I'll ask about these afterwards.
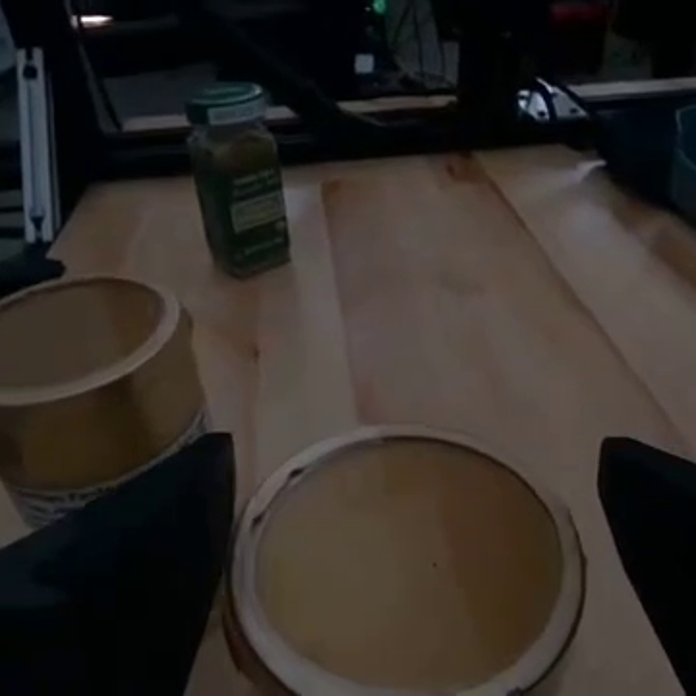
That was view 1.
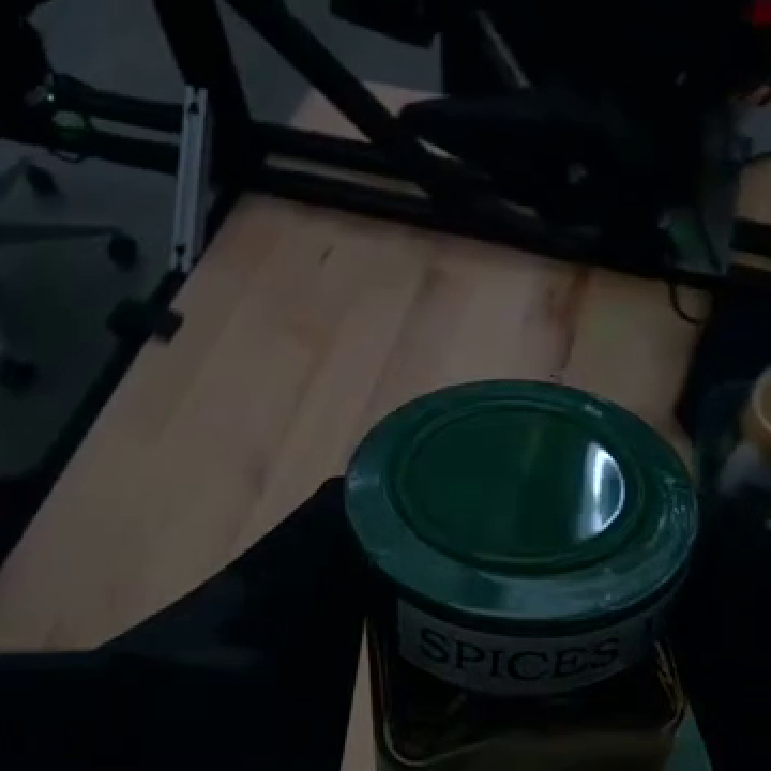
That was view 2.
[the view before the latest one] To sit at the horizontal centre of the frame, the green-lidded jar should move right.
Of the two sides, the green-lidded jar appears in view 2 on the right.
